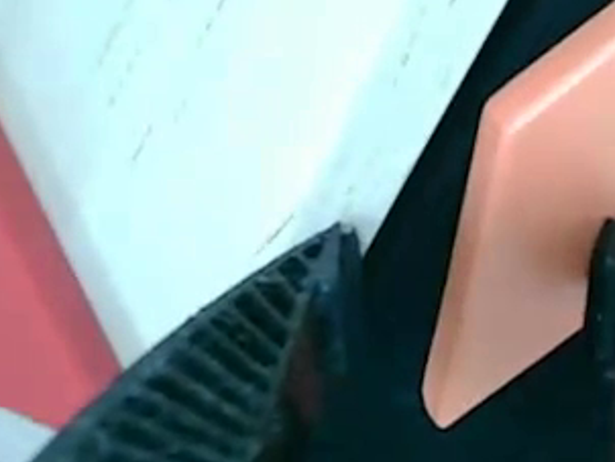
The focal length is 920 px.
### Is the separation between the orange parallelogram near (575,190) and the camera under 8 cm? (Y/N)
N

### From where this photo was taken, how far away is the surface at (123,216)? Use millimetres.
About 133 mm.

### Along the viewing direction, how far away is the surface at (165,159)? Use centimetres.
Somewhere near 12.8 cm.

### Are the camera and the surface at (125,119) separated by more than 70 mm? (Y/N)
Y

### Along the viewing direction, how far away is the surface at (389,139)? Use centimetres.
12.3 cm from the camera.

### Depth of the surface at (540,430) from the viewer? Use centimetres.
The depth is 14.4 cm.

